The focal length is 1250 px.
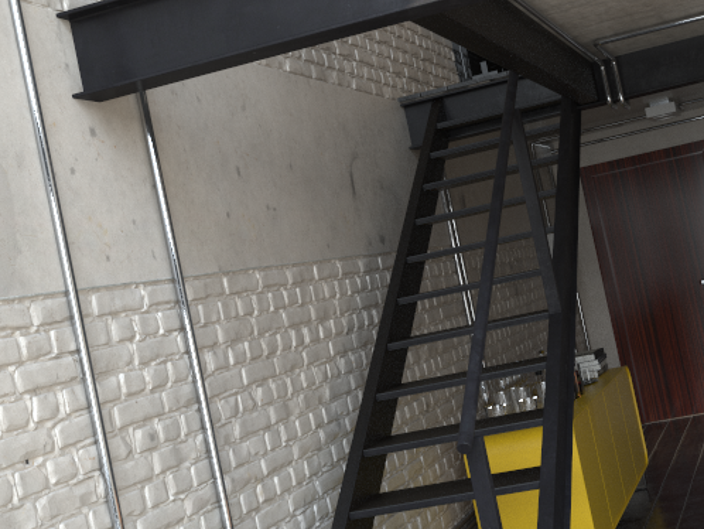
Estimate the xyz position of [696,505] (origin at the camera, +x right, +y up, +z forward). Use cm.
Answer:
(194, -136, 695)

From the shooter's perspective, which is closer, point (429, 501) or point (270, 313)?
point (429, 501)

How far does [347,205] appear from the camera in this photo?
548 centimetres

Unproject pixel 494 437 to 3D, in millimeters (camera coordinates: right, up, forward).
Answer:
(680, -826, 5967)

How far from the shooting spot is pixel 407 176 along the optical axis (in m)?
6.45

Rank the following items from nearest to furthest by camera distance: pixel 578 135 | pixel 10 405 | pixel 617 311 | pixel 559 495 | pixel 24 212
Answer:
1. pixel 10 405
2. pixel 24 212
3. pixel 559 495
4. pixel 578 135
5. pixel 617 311

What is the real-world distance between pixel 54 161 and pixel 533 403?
3266 millimetres

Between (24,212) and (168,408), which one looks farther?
(168,408)

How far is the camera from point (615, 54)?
619cm

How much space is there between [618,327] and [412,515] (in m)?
5.31

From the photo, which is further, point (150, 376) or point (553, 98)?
point (553, 98)

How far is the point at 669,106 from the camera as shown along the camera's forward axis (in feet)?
29.0

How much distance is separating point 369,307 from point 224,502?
1827mm

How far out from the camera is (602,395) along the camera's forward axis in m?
6.81

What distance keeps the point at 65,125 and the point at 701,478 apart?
17.6ft

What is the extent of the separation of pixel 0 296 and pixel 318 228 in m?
2.17

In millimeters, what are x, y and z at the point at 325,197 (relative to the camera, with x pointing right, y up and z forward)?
(-106, 281, 5257)

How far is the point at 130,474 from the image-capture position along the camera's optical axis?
3449 mm

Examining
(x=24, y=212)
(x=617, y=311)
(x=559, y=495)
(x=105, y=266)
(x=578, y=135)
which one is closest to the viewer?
(x=24, y=212)

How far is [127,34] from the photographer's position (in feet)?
11.7

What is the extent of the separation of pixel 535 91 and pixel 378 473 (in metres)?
2.62

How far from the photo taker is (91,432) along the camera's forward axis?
332 cm

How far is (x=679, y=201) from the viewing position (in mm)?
10193
